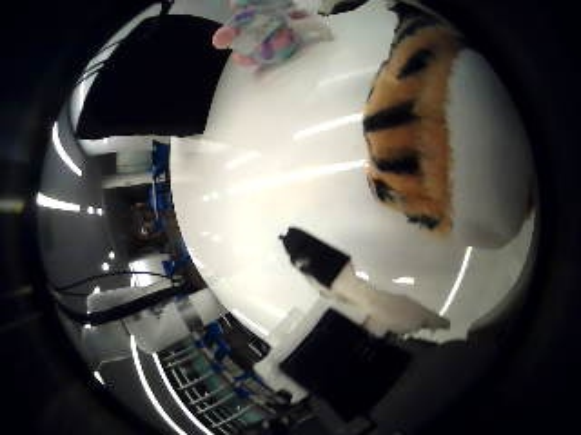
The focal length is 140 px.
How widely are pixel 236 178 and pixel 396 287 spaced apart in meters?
0.200

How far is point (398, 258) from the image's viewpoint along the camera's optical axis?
74mm

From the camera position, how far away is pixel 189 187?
0.301 meters

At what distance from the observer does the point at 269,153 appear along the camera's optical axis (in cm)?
12.8

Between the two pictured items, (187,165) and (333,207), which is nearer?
(333,207)

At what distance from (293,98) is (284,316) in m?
0.247

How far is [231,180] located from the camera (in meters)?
0.176

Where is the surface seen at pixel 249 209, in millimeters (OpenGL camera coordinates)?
(-46, 6, -159)

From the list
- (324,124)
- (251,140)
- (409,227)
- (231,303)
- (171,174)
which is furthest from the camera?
(171,174)

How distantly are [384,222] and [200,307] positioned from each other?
41.9 centimetres

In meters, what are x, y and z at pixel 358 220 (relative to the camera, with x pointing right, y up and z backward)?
(0.049, -0.004, -0.089)

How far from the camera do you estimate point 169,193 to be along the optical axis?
2.129 metres

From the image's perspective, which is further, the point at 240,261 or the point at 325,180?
the point at 240,261

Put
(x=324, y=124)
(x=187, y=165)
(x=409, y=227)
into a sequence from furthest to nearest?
(x=187, y=165) > (x=324, y=124) > (x=409, y=227)

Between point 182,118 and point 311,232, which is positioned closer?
point 311,232

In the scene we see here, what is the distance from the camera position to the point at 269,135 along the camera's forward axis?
4.94 inches

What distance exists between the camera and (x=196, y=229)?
296 mm

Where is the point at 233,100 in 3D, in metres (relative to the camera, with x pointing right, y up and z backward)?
(-0.083, 0.171, -0.157)

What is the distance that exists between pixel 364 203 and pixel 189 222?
1.351 feet

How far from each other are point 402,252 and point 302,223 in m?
0.081

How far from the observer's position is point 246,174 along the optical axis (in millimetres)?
155

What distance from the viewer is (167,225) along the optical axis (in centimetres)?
371.3
